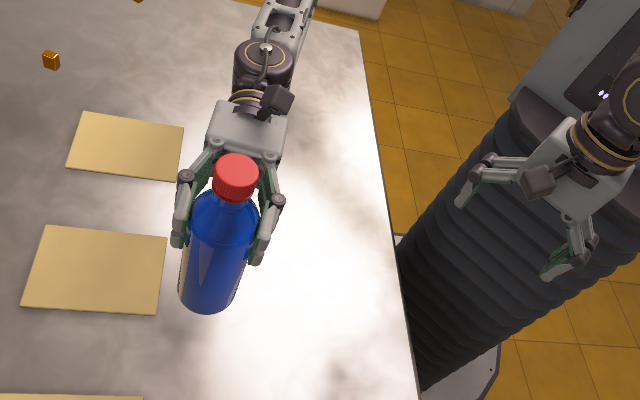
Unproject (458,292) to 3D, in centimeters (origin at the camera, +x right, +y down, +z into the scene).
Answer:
(28.6, 19.1, 101.8)

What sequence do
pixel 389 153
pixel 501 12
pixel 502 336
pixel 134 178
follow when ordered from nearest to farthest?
1. pixel 134 178
2. pixel 502 336
3. pixel 389 153
4. pixel 501 12

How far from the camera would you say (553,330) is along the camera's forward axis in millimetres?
1930

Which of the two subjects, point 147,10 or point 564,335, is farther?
point 564,335

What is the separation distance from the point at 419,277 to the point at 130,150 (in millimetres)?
643

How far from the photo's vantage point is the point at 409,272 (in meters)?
1.08

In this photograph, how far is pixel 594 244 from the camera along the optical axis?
1.751ft

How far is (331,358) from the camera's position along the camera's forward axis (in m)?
0.68

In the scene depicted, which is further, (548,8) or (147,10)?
(548,8)

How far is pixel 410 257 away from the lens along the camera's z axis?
1.06 meters

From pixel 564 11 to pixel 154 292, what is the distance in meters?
4.08

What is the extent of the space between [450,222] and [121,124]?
0.61 meters

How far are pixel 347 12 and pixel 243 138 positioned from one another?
99.35 inches

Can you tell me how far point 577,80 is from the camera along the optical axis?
2.473 ft

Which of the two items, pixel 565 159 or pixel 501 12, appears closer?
pixel 565 159

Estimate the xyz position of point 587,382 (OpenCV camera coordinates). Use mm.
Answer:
(996, 680, 1833)

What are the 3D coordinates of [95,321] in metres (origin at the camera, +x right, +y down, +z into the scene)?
(-0.281, 0.152, 0.616)

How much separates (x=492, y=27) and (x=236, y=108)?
3193 millimetres

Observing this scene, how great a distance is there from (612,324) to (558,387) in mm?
463

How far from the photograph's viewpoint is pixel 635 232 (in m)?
0.72

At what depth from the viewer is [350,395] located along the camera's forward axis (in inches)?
25.84

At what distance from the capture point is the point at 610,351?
1953 millimetres

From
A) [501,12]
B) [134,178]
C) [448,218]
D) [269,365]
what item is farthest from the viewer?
[501,12]
